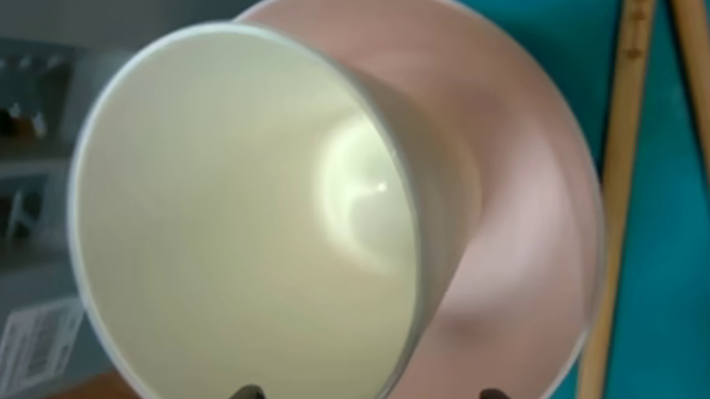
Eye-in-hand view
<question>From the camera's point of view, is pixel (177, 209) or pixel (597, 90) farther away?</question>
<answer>It would be pixel (597, 90).</answer>
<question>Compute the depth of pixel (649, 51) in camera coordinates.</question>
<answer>Estimated at 14.3 cm.</answer>
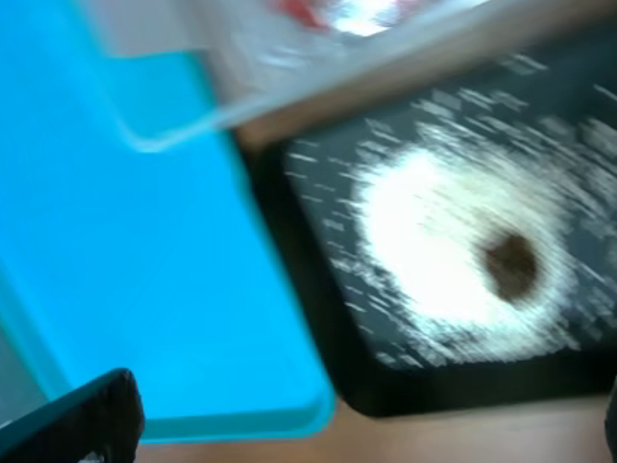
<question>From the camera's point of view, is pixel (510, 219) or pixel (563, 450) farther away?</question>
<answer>It would be pixel (563, 450).</answer>
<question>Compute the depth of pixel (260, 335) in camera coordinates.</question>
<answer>Estimated at 37.5 cm.</answer>
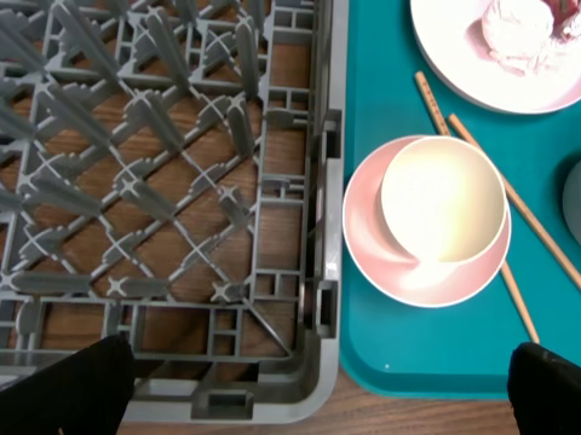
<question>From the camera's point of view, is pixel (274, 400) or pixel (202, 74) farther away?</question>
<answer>It would be pixel (202, 74).</answer>
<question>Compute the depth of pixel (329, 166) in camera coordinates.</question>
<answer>Estimated at 21.0 cm.</answer>
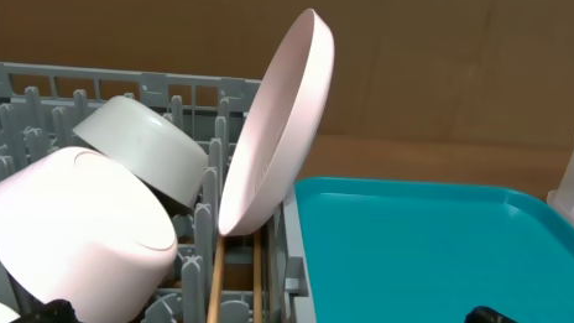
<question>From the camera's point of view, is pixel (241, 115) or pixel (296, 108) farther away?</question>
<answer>It would be pixel (241, 115).</answer>
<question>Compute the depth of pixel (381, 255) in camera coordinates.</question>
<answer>Estimated at 37.7 cm.</answer>
